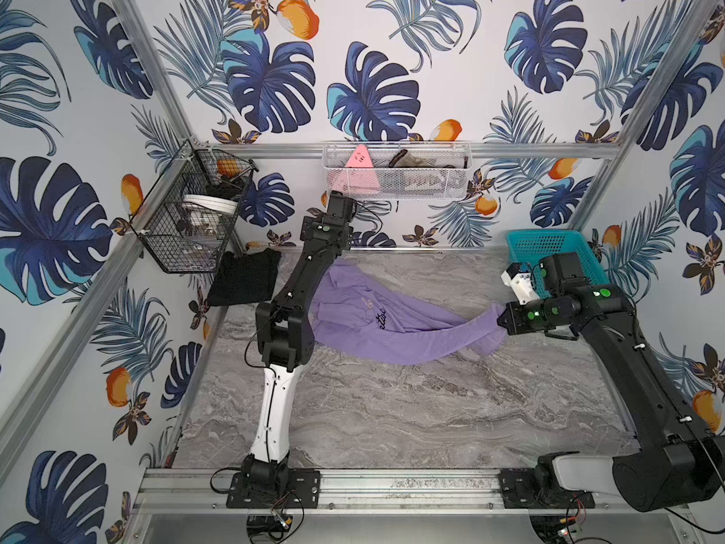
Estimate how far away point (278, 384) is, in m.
0.645
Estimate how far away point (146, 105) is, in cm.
78.2
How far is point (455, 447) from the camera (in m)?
0.823
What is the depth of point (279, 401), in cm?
64.6
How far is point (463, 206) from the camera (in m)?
1.138
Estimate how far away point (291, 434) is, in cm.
84.4
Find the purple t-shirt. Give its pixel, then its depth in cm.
(362, 315), 105.1 cm
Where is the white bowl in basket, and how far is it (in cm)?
(217, 206), 81.4 cm
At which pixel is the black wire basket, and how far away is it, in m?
(185, 225), 0.945 m
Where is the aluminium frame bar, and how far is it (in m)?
(404, 150), 0.918 m
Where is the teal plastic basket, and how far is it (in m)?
(529, 247), 1.187 m
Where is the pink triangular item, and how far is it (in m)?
(359, 175), 0.883 m
